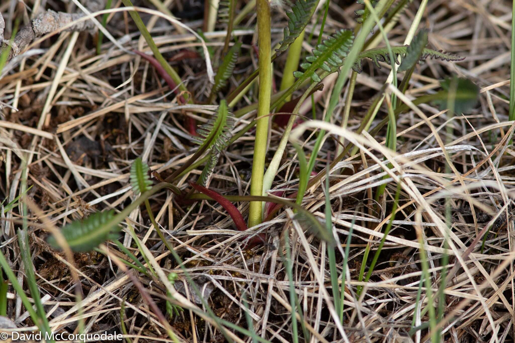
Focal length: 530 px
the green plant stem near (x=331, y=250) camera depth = 16 cm
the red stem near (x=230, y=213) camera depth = 19 cm
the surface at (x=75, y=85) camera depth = 24 cm
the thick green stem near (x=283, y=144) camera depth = 19 cm
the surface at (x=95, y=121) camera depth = 24 cm
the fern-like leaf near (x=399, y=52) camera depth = 18 cm
